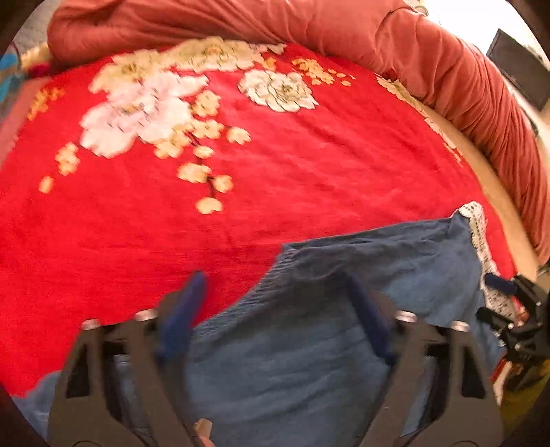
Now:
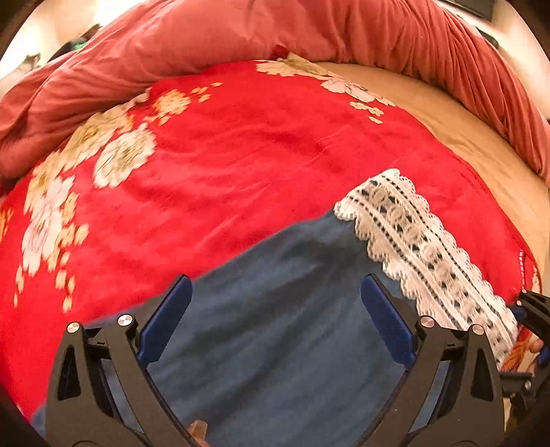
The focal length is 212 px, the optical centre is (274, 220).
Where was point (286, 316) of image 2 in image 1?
[441, 258]
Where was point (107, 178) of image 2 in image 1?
[265, 100]
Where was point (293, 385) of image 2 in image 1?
[444, 305]
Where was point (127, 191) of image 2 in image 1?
[299, 123]
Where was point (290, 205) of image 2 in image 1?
[427, 195]
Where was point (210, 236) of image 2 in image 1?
[389, 193]
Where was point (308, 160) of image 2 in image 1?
[430, 171]
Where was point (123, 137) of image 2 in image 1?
[270, 73]
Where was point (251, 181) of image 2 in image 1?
[404, 169]
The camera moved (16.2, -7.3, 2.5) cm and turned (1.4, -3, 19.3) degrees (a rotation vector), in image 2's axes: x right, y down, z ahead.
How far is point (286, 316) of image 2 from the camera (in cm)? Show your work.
Match in image 1: (441, 258)
Lens distortion: too large to triangulate
Estimated depth ~ 11.8 cm
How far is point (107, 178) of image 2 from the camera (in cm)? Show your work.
Match in image 1: (265, 100)
Lens distortion: too large to triangulate
Estimated depth ~ 19.8 cm
